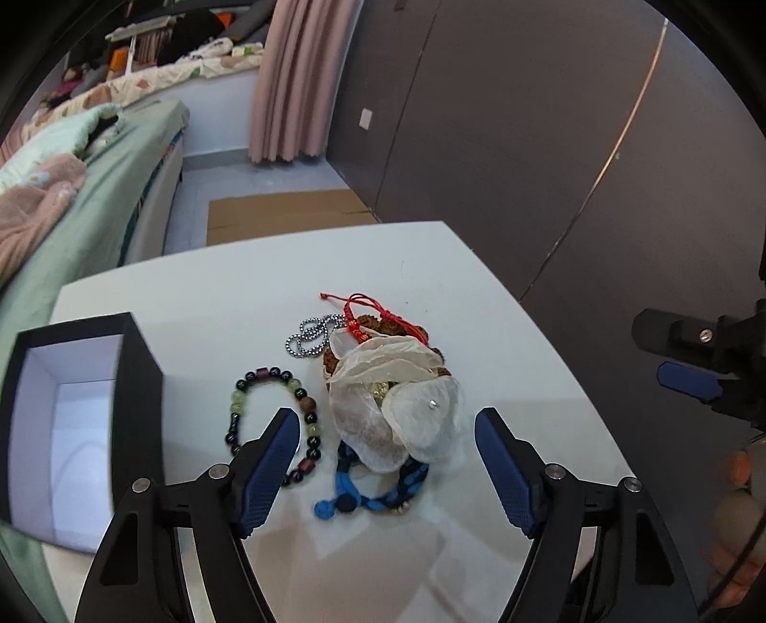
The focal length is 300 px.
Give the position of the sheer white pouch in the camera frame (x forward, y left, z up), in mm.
[126, -6, -34]
